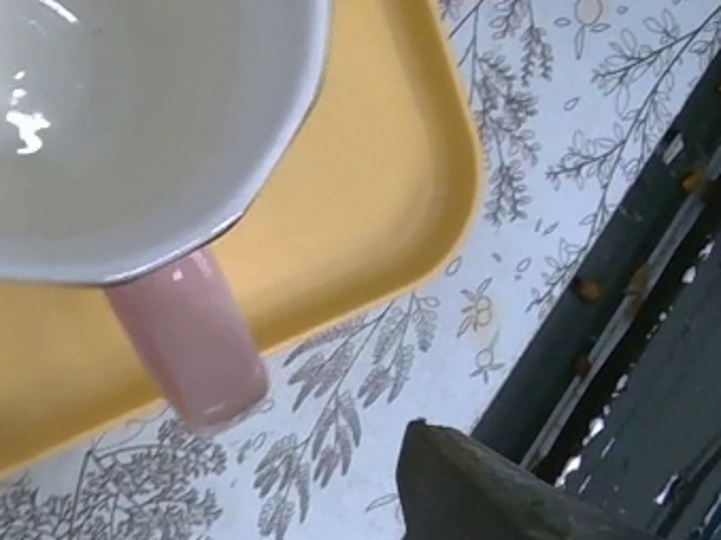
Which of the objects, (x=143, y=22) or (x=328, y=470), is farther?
(x=328, y=470)

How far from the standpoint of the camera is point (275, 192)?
0.836 feet

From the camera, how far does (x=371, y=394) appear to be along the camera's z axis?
0.276 meters

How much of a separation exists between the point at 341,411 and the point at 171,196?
14.8cm

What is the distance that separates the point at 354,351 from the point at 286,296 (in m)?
0.028

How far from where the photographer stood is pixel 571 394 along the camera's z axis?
304 mm

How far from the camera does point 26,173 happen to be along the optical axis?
13.6 centimetres

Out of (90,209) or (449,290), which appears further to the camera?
(449,290)

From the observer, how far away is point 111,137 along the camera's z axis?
144 millimetres

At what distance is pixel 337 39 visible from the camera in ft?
0.847

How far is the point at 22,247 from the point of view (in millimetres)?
126

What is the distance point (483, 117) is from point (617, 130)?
0.046m

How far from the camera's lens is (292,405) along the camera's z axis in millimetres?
266

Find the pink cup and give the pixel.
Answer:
(26, 26)

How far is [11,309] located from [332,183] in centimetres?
9.5

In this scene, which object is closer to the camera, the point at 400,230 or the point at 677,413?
the point at 400,230

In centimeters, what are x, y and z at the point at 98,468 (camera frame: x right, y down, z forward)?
(-7.3, 5.5, 24.5)

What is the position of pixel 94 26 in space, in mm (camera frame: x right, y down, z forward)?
(-45, -41, 151)
